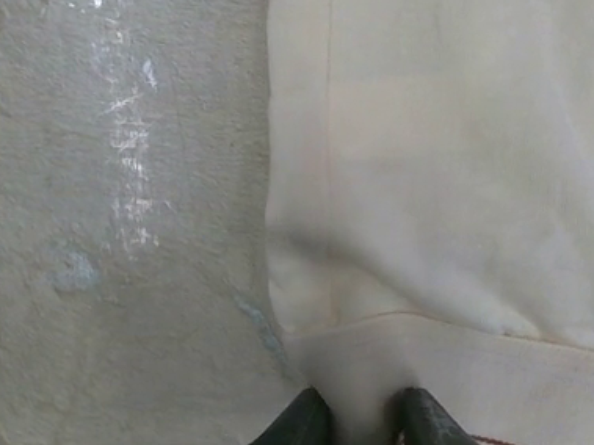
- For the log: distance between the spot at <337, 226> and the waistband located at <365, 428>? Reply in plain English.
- The spot at <337, 226> and the waistband located at <365, 428> are 0.044 m apart.
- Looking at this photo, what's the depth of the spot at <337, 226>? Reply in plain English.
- From the lens, the spot at <337, 226> is about 0.137 m away.
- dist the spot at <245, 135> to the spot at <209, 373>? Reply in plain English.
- The vector from the spot at <245, 135> to the spot at <209, 373> has a length of 0.054 m.
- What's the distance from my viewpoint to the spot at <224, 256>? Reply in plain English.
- The estimated depth of the spot at <224, 256> from the camera is 0.144 m.
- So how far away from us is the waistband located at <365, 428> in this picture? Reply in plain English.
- The range from the camera to the waistband located at <365, 428> is 0.143 m.
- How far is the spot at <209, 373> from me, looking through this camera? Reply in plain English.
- The range from the camera to the spot at <209, 373> is 0.153 m.
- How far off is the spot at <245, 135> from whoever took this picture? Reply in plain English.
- The photo places the spot at <245, 135> at a depth of 0.135 m.
